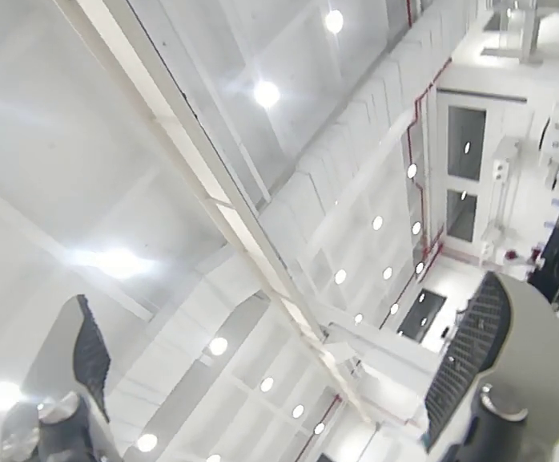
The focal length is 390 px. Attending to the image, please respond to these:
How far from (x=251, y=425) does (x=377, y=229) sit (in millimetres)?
3639

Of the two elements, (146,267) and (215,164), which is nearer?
(215,164)

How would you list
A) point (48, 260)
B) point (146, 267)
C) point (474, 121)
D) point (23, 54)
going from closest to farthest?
point (23, 54) → point (48, 260) → point (146, 267) → point (474, 121)

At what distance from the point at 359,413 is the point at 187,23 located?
20.465 ft

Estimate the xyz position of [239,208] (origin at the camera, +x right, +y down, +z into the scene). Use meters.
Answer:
(-0.312, -0.193, 3.281)

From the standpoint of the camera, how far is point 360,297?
21.491ft

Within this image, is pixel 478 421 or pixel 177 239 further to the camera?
pixel 177 239

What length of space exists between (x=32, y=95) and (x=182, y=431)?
3.802m

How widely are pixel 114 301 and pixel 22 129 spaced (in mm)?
1651

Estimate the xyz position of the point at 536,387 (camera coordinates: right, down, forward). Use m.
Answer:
(0.058, 0.034, 0.083)

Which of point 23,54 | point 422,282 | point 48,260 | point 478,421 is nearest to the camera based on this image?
point 478,421

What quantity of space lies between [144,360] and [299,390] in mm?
3332

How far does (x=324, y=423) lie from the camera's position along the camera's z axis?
6.559 meters

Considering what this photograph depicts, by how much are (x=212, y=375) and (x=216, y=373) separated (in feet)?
0.189

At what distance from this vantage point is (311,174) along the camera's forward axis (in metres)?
4.265

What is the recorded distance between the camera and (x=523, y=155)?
5.861 metres

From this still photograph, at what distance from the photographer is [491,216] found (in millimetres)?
6593

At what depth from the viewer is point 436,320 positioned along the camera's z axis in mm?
6874

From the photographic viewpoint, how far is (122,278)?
11.517 feet

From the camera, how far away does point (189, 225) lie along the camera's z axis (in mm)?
3934

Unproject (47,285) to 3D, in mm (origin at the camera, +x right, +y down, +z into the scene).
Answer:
(-1935, 448, 3065)

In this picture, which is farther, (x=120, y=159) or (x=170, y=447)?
(x=170, y=447)

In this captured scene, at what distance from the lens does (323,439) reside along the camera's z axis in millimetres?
6447
